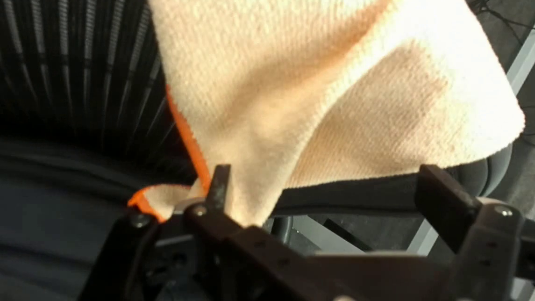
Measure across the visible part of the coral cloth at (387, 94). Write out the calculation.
Real size ≈ 14.9 cm
Edges: (167, 94), (513, 94)
Apparent size = 513 − 167 = 346 px
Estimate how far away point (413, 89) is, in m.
0.140
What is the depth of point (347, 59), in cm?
12.5
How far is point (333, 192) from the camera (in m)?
0.266
